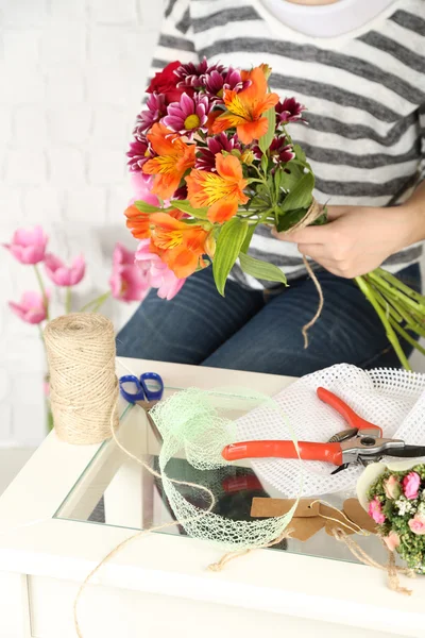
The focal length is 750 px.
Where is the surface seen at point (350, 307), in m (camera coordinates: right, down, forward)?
(0.19, -0.02, 1.02)

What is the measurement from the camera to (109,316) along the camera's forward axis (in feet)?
5.29

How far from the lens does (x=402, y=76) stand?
0.98 metres

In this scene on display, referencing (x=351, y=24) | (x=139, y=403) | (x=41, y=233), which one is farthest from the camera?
(x=41, y=233)

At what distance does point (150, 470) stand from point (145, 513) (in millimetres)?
61

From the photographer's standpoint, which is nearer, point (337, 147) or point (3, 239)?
point (337, 147)

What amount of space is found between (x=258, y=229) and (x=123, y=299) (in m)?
0.55

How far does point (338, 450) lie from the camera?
64 cm

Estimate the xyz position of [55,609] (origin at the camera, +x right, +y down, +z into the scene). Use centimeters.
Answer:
(-12, 22, 57)

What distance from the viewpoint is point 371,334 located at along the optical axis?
1012mm

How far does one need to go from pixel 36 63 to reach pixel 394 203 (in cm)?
77

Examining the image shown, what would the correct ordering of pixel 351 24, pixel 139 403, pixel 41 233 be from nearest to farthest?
1. pixel 139 403
2. pixel 351 24
3. pixel 41 233

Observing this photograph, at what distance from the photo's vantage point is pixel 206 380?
0.83 m

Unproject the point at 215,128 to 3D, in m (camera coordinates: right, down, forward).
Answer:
(0.00, -0.15, 0.58)

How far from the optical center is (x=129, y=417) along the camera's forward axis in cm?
73

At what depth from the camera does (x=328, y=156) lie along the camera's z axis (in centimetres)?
102

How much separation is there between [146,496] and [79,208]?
0.99 m

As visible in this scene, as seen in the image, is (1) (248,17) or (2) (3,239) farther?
(2) (3,239)

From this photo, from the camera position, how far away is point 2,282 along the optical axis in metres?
1.60

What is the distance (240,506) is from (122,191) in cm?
99

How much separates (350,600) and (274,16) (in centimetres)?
77

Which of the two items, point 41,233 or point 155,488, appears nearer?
point 155,488

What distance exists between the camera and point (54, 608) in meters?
0.57
